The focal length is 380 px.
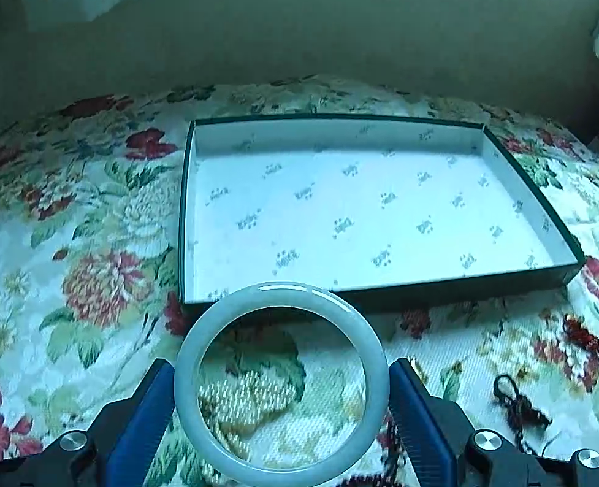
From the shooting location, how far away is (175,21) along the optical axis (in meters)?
0.460

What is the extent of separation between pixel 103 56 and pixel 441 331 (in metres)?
0.566

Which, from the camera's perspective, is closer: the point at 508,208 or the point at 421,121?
the point at 508,208

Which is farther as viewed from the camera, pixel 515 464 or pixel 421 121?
pixel 421 121

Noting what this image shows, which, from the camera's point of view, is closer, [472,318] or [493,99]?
[472,318]

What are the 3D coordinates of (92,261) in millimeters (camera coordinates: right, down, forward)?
(-160, 12, 263)

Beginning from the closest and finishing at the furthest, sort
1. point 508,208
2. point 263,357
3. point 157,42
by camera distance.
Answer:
point 263,357 < point 508,208 < point 157,42

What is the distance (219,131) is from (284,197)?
0.102 metres

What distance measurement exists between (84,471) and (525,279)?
30.0 centimetres

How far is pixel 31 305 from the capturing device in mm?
231

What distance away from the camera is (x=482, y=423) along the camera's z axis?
20.3 cm

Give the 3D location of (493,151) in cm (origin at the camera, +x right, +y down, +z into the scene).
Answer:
(22.3, -10.8, 38.4)

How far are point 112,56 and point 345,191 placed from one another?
0.419 metres

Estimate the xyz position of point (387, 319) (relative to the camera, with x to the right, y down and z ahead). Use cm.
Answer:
(6.1, 5.2, 25.2)

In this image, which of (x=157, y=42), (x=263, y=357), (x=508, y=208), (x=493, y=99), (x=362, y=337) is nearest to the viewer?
(x=362, y=337)

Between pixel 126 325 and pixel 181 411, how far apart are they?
149mm

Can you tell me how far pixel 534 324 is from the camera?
0.844 feet

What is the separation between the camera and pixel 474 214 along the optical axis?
1.095ft

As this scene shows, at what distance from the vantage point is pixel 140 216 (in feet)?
0.983

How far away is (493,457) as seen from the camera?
0.209 ft

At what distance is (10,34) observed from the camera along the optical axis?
38.9 centimetres

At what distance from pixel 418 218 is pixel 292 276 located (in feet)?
0.430

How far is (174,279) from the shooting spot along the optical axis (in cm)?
26.0
